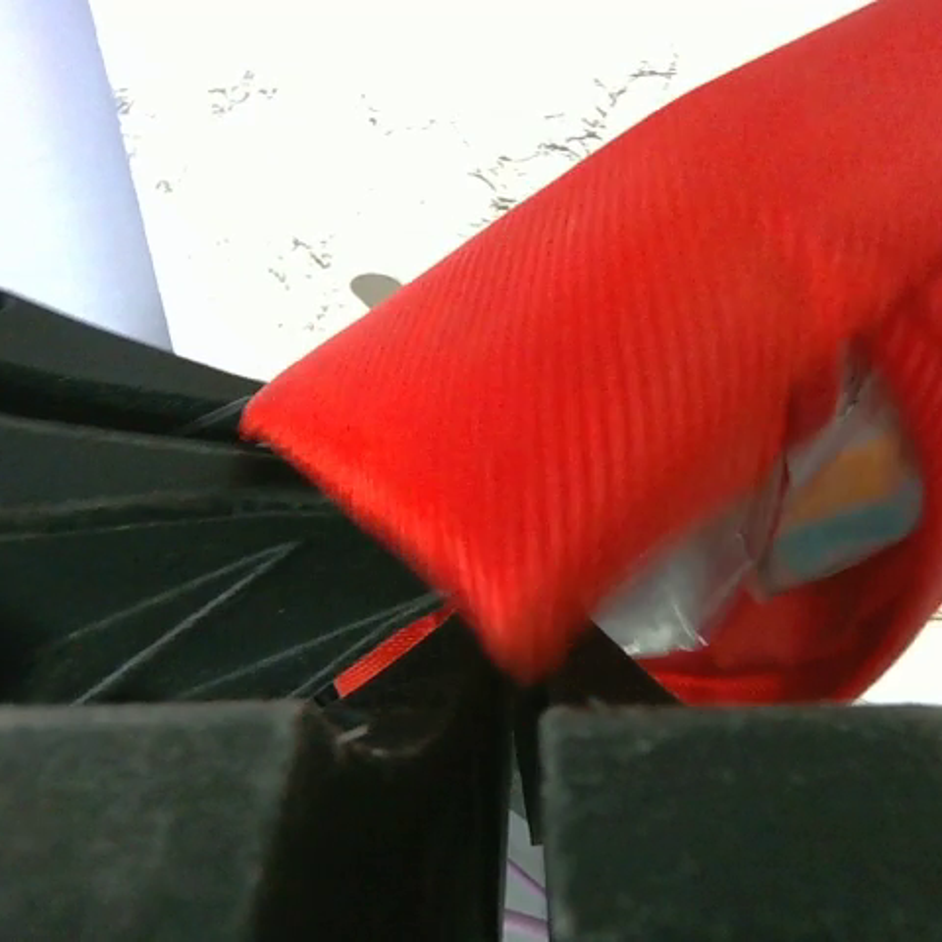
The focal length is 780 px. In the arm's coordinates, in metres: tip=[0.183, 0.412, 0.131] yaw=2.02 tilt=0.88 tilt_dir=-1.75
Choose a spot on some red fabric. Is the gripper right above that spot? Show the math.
Red fabric: at (939, 185)
Going straight down, the gripper lands at: (521, 569)
Gap right in the picture ≈ 0.049 m
Gap up in the picture ≈ 0.070 m
Picture right, in the arm's axes = (cos(yaw), sin(yaw)) = (cos(2.02), sin(2.02)) = (-0.434, 0.901)
Picture up, in the arm's axes = (-sin(yaw), cos(yaw)) = (-0.901, -0.434)
Move = gap right × picture right + gap up × picture up = 0.049 × (-0.434, 0.901) + 0.070 × (-0.901, -0.434) = (-0.084, 0.014) m
New position = tip + move = (0.183, 0.412) + (-0.084, 0.014) = (0.099, 0.426) m
Distance to move = √((-0.084)² + 0.014²) = 0.085 m
Lined up (within 0.02 m)? 0.085 ≥ 0.02, so no
